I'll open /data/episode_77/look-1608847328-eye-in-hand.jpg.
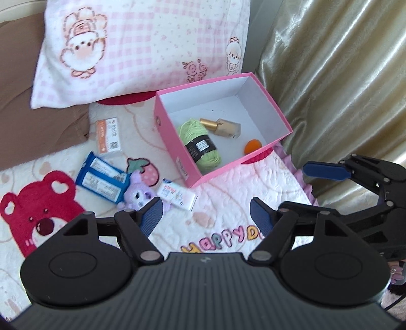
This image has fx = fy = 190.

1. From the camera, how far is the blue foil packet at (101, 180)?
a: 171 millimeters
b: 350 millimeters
b
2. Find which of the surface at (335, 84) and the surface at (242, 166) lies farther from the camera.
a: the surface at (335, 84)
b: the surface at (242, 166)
a
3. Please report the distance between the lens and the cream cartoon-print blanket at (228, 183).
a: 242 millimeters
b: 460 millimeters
b
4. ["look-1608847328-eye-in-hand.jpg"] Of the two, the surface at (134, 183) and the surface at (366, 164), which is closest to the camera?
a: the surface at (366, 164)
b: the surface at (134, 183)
a
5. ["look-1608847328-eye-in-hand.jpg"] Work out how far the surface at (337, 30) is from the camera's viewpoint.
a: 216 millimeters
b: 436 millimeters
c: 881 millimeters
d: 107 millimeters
b
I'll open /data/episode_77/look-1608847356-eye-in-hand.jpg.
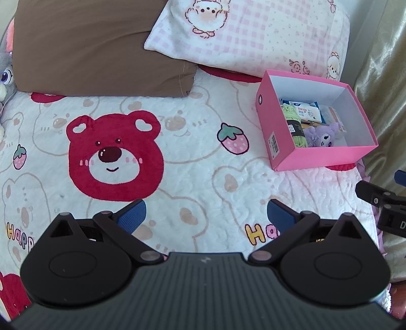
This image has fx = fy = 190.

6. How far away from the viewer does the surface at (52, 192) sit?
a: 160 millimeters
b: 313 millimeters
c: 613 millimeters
b
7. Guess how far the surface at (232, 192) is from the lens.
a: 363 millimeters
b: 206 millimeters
a
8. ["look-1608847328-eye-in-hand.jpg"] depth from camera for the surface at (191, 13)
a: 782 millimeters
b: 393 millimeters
b
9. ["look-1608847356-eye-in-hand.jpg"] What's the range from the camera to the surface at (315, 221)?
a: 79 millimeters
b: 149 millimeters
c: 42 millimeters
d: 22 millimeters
a
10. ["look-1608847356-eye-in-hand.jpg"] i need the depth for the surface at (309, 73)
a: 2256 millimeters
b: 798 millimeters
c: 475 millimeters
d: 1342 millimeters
c
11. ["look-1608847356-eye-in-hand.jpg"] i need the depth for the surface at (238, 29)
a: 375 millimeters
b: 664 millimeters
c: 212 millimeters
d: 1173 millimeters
a
